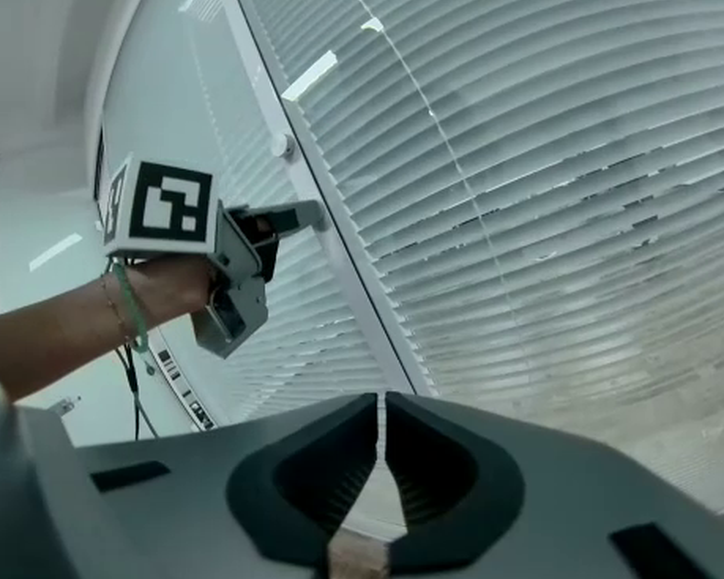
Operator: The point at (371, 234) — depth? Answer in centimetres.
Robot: ~29.8cm
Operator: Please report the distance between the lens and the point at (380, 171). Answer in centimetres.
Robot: ~26.4cm
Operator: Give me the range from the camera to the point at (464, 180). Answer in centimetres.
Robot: ~22.5cm
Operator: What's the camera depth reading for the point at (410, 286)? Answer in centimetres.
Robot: ~29.6cm
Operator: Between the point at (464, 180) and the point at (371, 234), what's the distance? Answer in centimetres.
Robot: ~12.9cm
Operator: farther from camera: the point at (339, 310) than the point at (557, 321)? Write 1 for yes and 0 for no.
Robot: 1
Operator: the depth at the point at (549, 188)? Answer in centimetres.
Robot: ~18.5cm
